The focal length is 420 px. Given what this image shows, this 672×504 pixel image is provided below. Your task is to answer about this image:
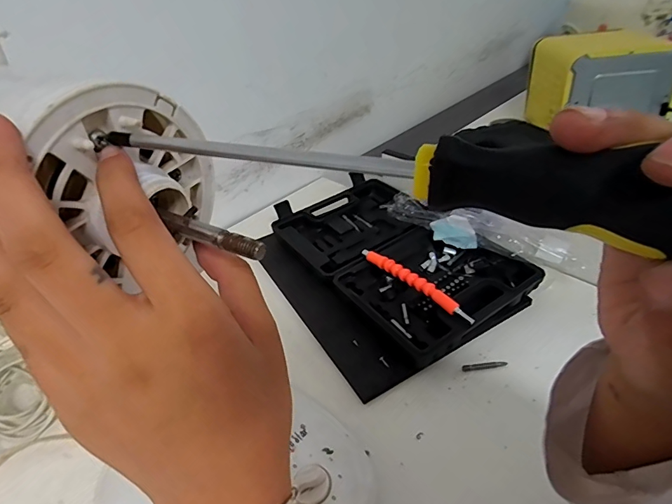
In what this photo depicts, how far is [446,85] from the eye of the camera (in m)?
1.032

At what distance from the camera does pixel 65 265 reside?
12.7cm

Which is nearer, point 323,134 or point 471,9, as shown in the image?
point 323,134

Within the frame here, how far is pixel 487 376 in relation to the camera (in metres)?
0.449

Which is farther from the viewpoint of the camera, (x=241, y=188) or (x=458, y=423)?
(x=241, y=188)

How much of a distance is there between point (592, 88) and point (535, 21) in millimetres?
390

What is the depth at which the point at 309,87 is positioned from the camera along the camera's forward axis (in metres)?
0.734

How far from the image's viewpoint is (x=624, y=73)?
71.3 cm

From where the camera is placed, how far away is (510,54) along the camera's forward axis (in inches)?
45.49

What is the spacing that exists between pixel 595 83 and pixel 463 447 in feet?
2.236

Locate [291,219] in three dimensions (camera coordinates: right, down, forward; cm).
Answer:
(-7.0, -5.2, 66.6)

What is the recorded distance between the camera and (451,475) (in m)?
0.376

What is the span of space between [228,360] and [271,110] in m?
0.619

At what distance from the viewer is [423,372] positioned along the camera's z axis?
456 millimetres

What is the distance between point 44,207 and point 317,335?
413mm

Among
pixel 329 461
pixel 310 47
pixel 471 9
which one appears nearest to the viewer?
pixel 329 461

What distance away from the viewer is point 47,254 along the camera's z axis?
4.89 inches

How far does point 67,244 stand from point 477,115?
1104 mm

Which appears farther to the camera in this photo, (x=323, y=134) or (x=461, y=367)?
(x=323, y=134)

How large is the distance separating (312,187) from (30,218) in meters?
0.690

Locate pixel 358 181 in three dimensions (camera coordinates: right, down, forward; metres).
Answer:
(0.040, -0.125, 0.750)

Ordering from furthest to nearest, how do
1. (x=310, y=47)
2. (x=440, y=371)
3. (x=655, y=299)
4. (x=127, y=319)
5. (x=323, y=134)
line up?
(x=323, y=134), (x=310, y=47), (x=440, y=371), (x=127, y=319), (x=655, y=299)

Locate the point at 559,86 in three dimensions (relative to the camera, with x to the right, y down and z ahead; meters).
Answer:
(0.406, -0.301, 0.767)
